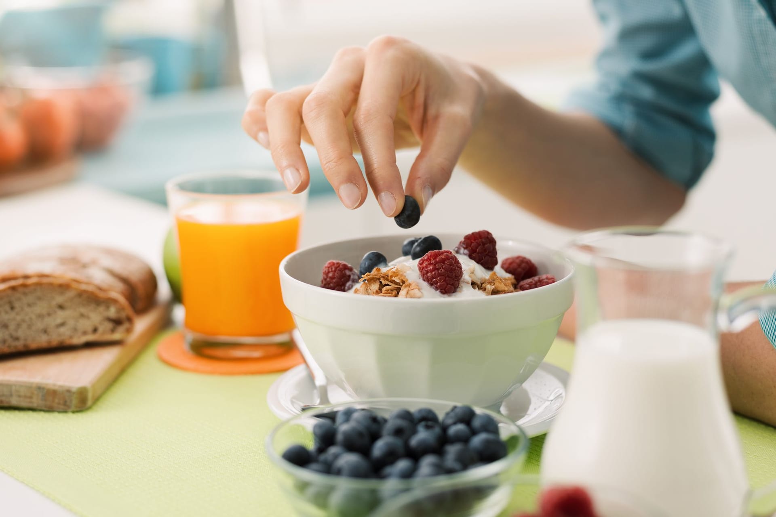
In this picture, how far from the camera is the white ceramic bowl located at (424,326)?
It's about 60.4 cm away.

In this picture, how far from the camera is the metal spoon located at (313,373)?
It's about 68.6 cm away.

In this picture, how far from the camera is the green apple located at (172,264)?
It's about 83.4 cm away.

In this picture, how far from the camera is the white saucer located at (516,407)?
It's about 65.7 cm away.

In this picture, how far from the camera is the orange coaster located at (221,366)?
It's about 75.0 cm away.

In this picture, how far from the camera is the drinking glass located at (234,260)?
It's about 76.9 cm away.

